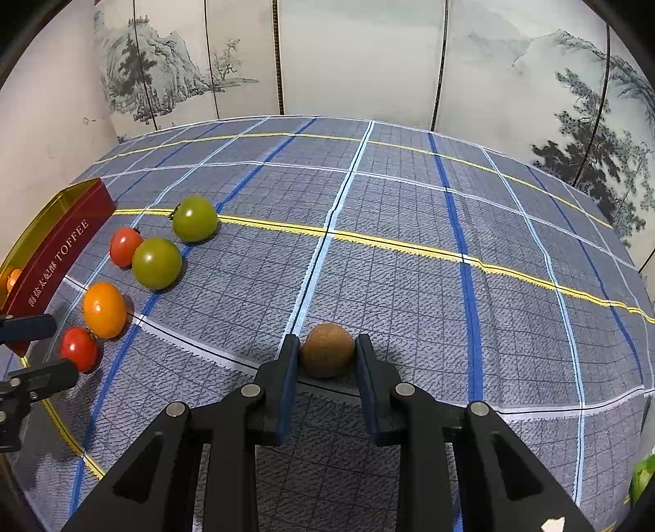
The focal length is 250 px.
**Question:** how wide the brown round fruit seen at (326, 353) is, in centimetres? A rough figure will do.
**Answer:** 2 centimetres

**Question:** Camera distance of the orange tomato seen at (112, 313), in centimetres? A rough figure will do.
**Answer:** 12 centimetres

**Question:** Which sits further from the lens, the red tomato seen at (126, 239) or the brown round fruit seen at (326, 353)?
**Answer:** the red tomato

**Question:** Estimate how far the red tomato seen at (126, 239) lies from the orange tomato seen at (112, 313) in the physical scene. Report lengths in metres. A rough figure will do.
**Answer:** 0.07 metres

